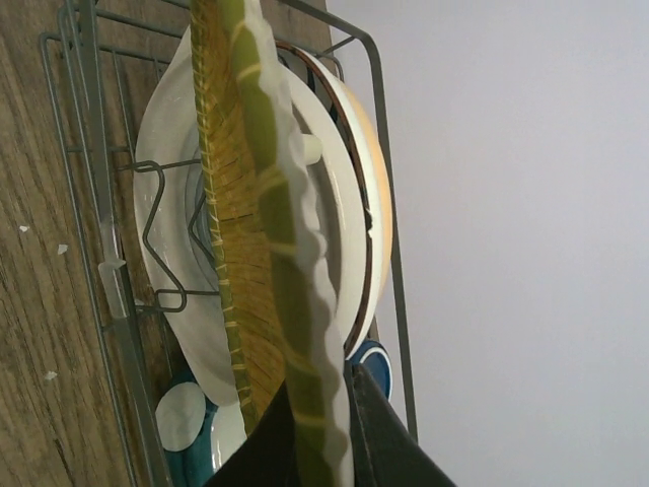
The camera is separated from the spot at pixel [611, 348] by 41.6 centimeters.
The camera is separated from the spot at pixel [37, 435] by 22.8 centimeters.
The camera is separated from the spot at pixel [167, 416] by 25.1 centimeters.
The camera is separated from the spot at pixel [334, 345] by 6.3 centimeters.
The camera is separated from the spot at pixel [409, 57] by 45.1 centimeters.
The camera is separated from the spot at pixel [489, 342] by 49.0 centimeters.
